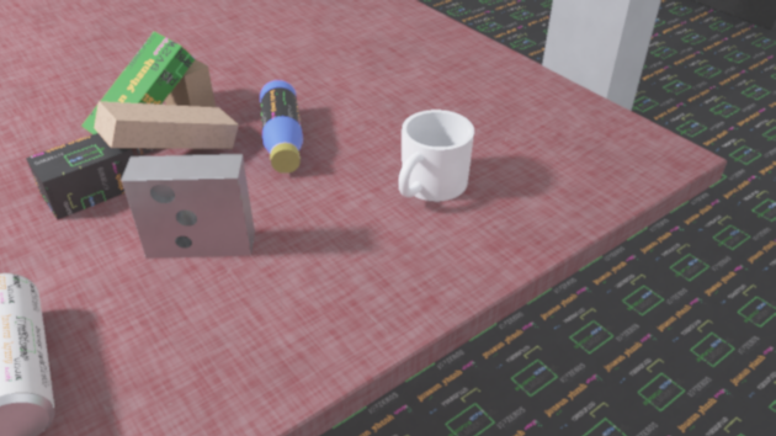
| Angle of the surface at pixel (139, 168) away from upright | 90 deg |
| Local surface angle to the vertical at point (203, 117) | 66 deg |
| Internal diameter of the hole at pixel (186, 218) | 0.019 m |
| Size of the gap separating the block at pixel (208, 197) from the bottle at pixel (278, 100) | 0.083 m |
